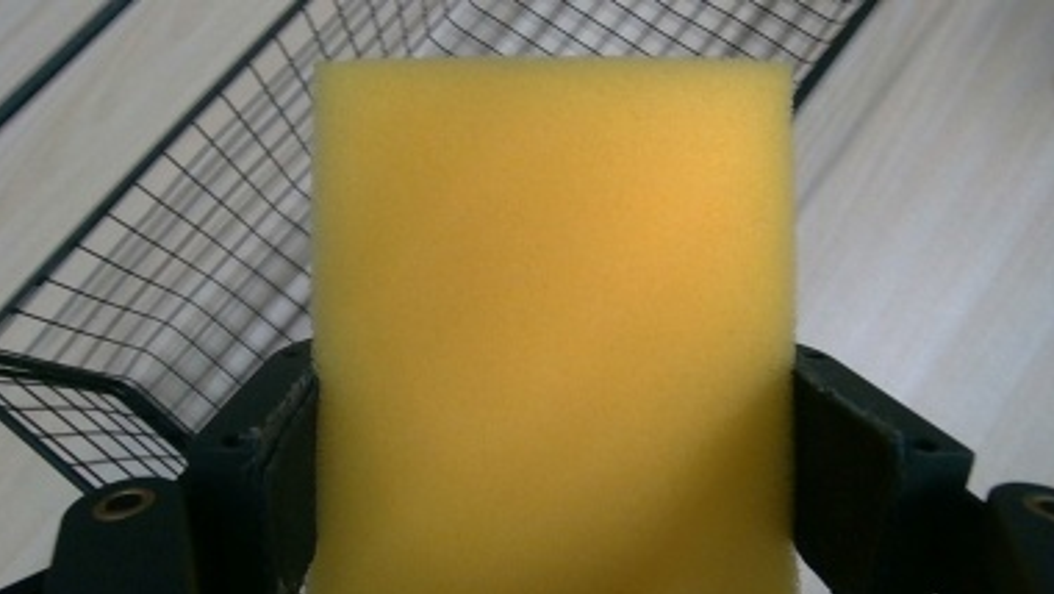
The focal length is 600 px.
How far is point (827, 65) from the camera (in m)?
0.248
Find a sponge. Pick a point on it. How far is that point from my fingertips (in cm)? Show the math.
Where the fingertips would meet: pixel (542, 373), depth: about 11.4 cm
Sponge: pixel (556, 362), depth: about 7.6 cm
Ahead = object depth - fingertip depth = 7.6 - 11.4 = -3.8 cm
Right of the fingertips: about -0.1 cm
Down from the fingertips: about -0.4 cm
Distance = sqrt(ahead^2 + right^2 + down^2) = sqrt((-3.8)^2 + (-0.1)^2 + (-0.4)^2) = 3.8 cm
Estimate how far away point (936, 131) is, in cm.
25.8
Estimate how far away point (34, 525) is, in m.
0.235
